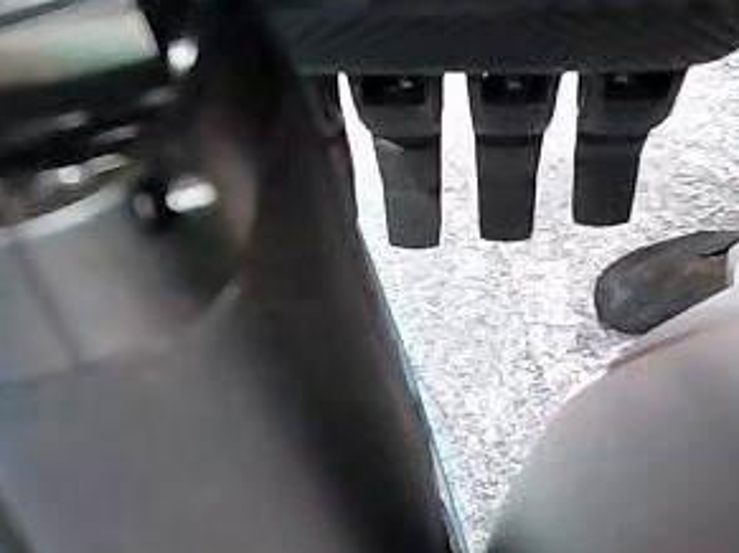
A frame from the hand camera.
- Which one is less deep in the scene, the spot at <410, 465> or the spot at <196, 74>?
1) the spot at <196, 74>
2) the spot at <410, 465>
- 1
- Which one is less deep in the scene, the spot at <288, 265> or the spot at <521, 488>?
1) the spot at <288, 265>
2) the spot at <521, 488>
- 1
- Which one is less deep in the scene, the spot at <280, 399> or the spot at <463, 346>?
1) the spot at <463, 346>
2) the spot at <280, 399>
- 2
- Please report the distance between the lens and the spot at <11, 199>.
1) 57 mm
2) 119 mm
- 1
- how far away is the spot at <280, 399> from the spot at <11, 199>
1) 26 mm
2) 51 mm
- 1
